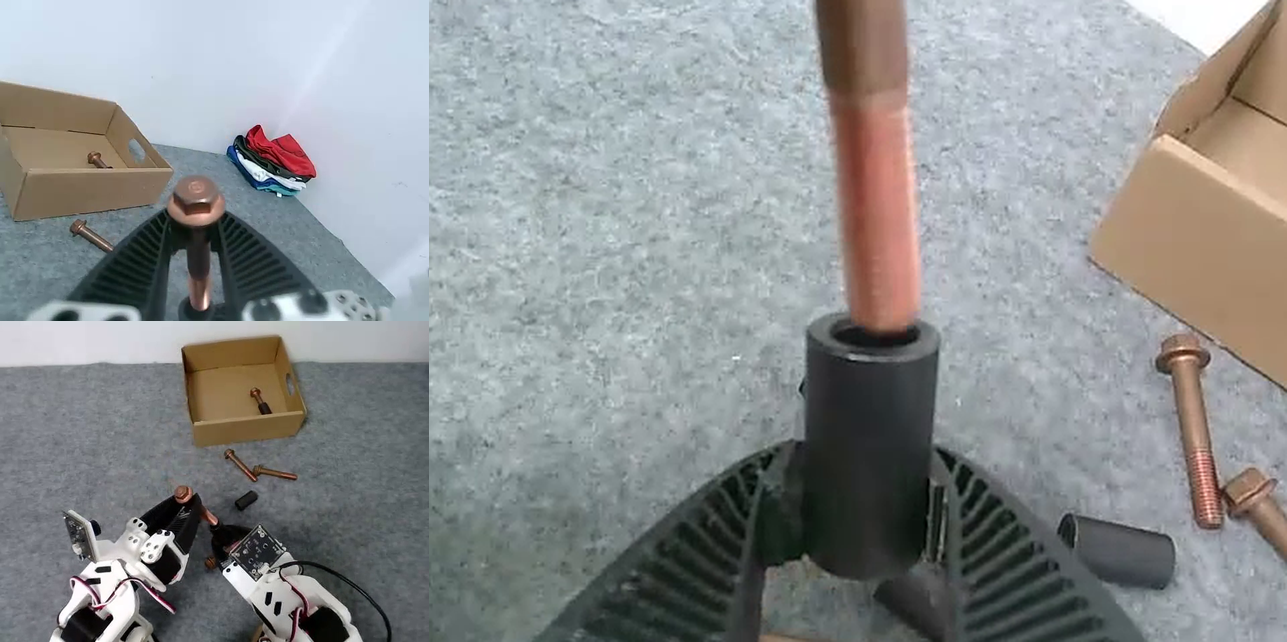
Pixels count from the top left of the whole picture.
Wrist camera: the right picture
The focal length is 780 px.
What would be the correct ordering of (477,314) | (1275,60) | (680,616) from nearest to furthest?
(680,616)
(477,314)
(1275,60)

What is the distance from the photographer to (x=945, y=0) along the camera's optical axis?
17.45 inches

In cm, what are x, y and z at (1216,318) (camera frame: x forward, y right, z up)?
(31.0, 14.5, 0.1)

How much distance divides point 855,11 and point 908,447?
6.1 centimetres

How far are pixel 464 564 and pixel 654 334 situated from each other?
91 mm

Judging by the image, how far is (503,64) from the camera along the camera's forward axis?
1.141 ft

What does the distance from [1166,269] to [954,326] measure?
9.0 cm

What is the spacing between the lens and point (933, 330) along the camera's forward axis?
12.2cm

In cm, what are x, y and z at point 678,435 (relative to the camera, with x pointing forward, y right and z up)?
(25.9, -5.8, -3.7)

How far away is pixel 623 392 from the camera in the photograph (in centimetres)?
26.5

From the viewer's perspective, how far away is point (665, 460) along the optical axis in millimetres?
253

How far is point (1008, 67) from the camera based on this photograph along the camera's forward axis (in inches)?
16.40

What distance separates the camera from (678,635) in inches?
3.44

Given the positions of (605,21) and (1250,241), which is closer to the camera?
(1250,241)

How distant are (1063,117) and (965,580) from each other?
344 mm

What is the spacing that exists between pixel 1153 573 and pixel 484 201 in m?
0.268

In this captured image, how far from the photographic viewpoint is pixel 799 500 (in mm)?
123

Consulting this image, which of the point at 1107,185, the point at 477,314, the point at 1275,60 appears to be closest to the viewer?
the point at 477,314

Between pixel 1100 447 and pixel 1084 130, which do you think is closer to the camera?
pixel 1100 447

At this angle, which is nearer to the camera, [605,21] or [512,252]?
[512,252]

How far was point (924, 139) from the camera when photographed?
1.208 ft

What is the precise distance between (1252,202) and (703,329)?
7.90 inches

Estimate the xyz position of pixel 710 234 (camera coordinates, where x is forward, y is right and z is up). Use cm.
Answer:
(31.1, -5.7, 3.4)
